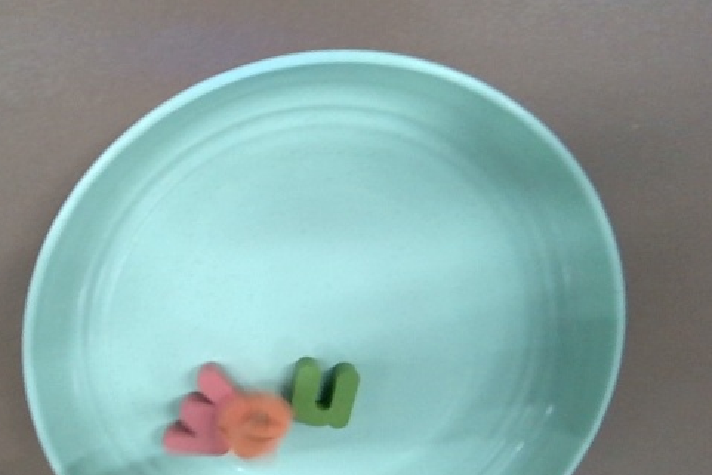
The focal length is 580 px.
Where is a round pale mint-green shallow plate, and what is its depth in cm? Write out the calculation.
Location: (360, 207)
Edges: (25, 377), (620, 276)
Span in the image = sqrt((620 - 25)**2 + (377 - 276)**2) = 604 px
Physical span ~ 19.4 cm
Depth = focal length * physical span / span in the image = 580 * 19.4 / 604 = 18.6 cm
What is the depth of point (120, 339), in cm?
20.0
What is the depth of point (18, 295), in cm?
19.8
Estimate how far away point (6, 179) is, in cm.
18.6
